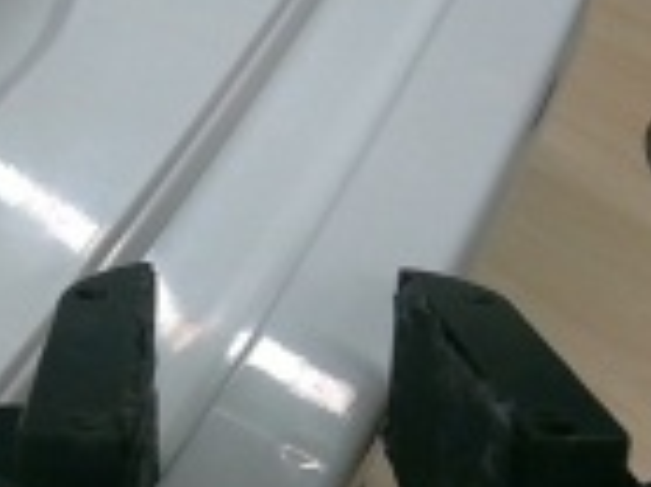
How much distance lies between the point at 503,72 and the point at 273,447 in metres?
0.084

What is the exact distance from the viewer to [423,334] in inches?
3.80

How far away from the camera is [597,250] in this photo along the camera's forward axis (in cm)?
29.6

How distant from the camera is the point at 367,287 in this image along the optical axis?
0.131m

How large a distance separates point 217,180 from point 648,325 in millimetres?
161

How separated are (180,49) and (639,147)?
187 millimetres

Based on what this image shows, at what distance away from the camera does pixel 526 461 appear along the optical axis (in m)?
0.075

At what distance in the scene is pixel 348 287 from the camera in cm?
13.1

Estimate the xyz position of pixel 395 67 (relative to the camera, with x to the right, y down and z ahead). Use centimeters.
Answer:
(1.1, -2.9, 17.6)

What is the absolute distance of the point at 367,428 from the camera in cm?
11.5

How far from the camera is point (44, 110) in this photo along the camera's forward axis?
16.7cm

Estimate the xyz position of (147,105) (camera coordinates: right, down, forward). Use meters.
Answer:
(-0.030, -0.023, 0.168)

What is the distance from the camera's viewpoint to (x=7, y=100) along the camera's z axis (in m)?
0.168

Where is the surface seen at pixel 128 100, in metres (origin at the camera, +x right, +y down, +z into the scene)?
(-0.033, -0.024, 0.169)

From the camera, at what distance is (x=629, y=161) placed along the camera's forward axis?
12.48 inches
